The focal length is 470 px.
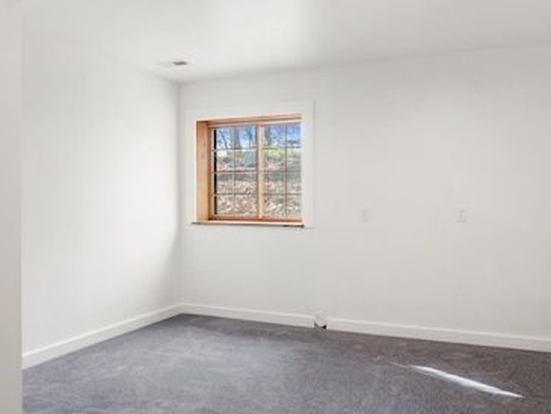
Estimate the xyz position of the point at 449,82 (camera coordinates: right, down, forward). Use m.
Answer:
(1.43, -1.02, 3.72)

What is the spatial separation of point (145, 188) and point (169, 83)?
1.09 m

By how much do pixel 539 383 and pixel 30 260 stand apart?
350cm

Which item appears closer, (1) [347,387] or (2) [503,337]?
(1) [347,387]

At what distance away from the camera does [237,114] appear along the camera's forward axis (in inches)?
180

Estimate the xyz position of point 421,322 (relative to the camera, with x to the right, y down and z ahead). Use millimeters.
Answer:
(1229, 960, 3866)

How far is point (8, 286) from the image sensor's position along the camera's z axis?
78.4 inches

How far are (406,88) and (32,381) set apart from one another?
3446 millimetres

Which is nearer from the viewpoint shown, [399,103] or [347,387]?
[347,387]

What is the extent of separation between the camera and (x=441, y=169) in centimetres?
376

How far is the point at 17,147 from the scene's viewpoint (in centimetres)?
201

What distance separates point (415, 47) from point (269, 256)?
2248mm

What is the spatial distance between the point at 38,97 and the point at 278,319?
2.68 m

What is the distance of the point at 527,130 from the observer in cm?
348

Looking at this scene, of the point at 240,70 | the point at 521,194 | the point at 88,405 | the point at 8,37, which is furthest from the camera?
the point at 240,70

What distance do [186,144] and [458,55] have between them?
2717 millimetres

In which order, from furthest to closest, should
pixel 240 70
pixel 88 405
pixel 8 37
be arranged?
pixel 240 70, pixel 88 405, pixel 8 37

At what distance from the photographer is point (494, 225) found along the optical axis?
141 inches

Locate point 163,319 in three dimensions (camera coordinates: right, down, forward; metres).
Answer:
(-1.05, 1.07, 4.67)

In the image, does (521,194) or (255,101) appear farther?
(255,101)

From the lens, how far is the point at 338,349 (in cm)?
363

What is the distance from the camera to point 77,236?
12.6ft

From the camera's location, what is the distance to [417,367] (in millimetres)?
3189
